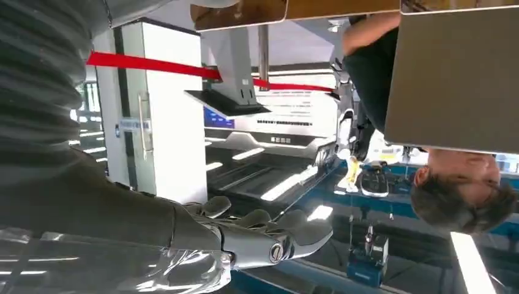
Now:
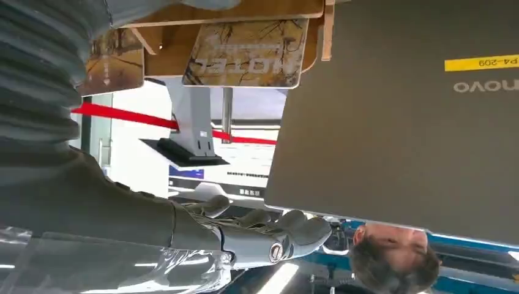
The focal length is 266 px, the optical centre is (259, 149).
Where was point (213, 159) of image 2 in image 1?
[255, 107]
